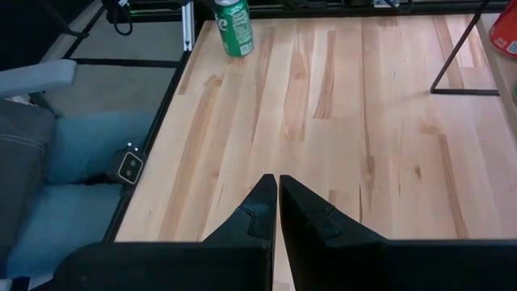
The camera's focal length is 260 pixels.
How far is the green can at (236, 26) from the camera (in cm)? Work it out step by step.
Real size ≈ 6.3 cm
Edge pixels: (219, 30), (251, 24)
Size in the image = √((251 - 219)² + (30 - 24)²) = 33 px
Depth = focal length × real size / size in the image = 260 × 6.3 / 33 = 49.6 cm
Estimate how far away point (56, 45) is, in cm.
220.0
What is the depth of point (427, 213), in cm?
35.7
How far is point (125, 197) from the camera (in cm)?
43.9
